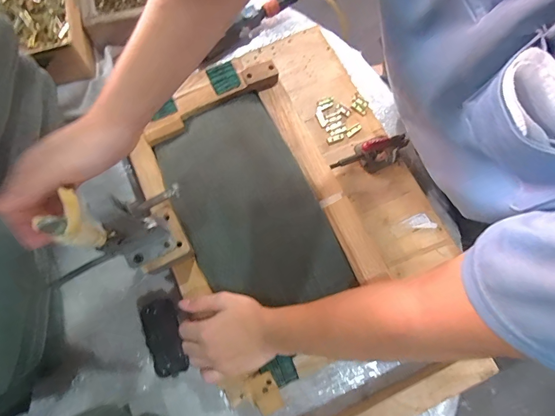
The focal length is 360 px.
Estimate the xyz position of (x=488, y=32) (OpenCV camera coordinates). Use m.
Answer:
(0.125, -0.105, 0.225)

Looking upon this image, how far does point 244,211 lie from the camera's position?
21.05 inches

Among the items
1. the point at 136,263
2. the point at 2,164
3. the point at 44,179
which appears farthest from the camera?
the point at 136,263

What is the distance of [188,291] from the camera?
509 mm

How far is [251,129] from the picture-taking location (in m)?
0.586

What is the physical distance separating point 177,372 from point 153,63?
1.399ft

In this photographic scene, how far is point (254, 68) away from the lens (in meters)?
0.606

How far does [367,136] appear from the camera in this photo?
2.112 ft

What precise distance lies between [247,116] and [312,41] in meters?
0.228

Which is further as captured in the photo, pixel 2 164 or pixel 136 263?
pixel 136 263

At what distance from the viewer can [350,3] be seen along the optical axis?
5.055 feet

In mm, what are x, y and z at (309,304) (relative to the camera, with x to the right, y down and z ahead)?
(36, 110, 413)

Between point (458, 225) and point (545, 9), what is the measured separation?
1.675ft

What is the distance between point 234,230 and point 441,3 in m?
0.365

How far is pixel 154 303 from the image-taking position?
1.791ft

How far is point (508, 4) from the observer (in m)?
0.211

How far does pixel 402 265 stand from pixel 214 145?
35.9 cm

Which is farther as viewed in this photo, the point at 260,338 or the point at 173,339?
the point at 173,339

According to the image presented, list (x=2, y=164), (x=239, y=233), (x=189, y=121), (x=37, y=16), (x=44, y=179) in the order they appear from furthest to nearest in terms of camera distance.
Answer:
(x=37, y=16) > (x=189, y=121) > (x=239, y=233) > (x=2, y=164) > (x=44, y=179)

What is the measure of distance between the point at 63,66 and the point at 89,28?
3.87 inches

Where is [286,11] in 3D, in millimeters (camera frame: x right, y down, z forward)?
(16, -389, 714)

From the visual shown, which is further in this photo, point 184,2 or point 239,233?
point 239,233

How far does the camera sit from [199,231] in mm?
518
